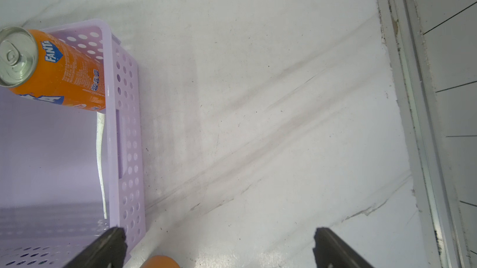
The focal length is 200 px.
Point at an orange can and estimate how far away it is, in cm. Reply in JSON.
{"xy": [35, 64], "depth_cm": 17.9}
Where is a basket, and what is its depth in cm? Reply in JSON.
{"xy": [27, 167], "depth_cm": 30.0}
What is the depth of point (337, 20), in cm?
26.4
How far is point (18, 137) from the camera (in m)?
0.306
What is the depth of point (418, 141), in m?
0.247
